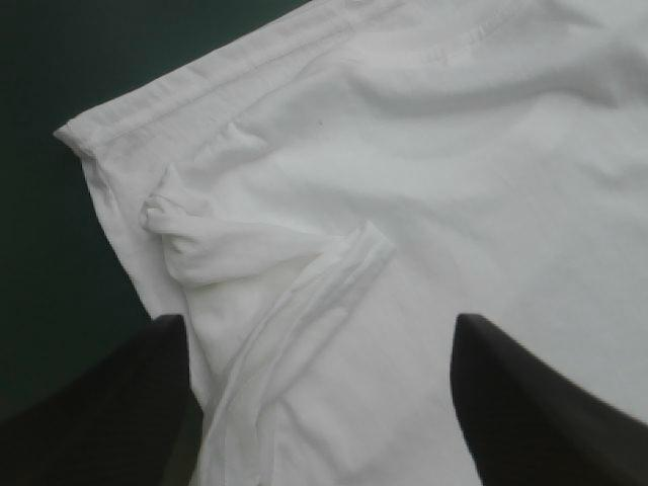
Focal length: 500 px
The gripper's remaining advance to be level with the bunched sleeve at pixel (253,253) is 14.4 cm.
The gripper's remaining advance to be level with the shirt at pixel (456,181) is 18.4 cm.
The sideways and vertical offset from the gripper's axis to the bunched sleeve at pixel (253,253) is 3.6 cm to the left and 4.1 cm down.
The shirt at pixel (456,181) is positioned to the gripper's right.
